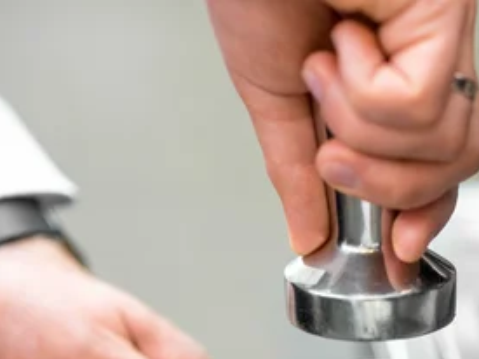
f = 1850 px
Operator: Can the hand, opened 0.04 metres, get around the tamper located at [368, 281]? Return a boolean.
Robot: False
Operator: Camera-to-tamper located at [368, 281] range in meters?
Robot: 0.612
